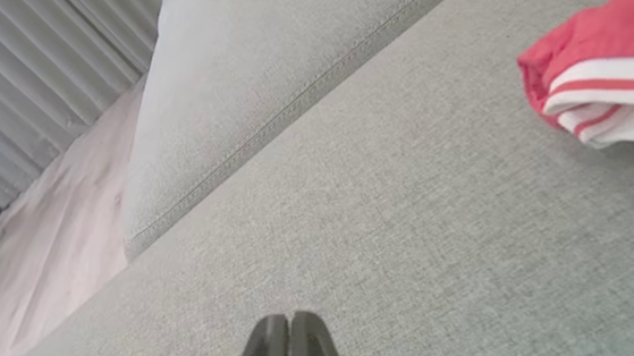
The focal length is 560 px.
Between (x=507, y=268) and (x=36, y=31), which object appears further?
(x=36, y=31)

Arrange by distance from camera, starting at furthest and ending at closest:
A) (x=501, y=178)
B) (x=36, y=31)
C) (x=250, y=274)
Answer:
(x=36, y=31)
(x=250, y=274)
(x=501, y=178)

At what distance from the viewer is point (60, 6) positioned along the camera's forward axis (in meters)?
3.422

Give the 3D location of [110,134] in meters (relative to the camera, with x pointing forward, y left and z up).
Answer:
(3.053, 1.110, 0.231)

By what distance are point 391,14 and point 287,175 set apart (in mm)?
279

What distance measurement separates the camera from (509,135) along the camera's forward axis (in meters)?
0.226

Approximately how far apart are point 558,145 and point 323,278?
0.099m

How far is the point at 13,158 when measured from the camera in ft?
12.089

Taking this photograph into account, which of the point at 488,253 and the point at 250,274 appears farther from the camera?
the point at 250,274

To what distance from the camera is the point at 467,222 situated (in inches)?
8.01

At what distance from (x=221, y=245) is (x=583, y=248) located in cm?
19.6

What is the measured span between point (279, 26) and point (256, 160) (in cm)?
28.2

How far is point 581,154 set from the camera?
0.644 feet

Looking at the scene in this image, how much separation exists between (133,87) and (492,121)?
12.011 feet

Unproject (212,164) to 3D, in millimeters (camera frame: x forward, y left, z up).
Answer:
(584, 107, 12)

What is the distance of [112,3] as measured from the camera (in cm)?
346.8

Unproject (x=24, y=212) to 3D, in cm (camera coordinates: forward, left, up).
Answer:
(320.7, 171.3, -19.5)

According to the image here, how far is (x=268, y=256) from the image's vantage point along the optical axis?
268 mm

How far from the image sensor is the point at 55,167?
3.536 m

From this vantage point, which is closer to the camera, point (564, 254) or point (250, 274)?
point (564, 254)

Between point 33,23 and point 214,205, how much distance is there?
11.694 feet

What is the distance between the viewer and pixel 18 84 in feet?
11.605

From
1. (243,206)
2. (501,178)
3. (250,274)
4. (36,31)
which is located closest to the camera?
(501,178)
